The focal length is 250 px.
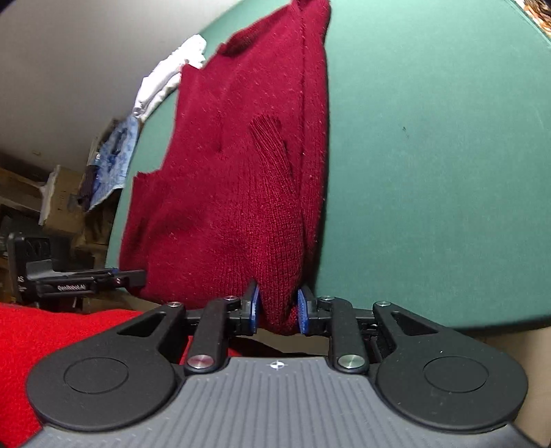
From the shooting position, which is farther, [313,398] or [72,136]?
[72,136]

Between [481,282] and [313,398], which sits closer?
[313,398]

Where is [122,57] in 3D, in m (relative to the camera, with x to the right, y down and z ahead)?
(-0.532, -0.581, 0.634)

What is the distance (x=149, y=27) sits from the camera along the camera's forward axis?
0.55m

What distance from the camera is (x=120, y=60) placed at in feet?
2.11

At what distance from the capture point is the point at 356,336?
0.223ft

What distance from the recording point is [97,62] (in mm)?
624

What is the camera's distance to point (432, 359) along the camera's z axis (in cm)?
5.0

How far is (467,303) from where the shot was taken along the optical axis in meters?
0.12

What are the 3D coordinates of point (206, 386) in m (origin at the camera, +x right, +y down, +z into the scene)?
(-0.015, 0.037, 0.047)

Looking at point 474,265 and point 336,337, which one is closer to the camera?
point 336,337

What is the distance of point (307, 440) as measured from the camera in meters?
0.03

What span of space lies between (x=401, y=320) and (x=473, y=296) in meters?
0.08

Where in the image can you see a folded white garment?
(169, 79)

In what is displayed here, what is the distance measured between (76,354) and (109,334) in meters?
0.01

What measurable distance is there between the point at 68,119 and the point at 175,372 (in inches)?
54.68

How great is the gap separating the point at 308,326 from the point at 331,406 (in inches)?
2.02

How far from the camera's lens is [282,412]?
0.133 ft
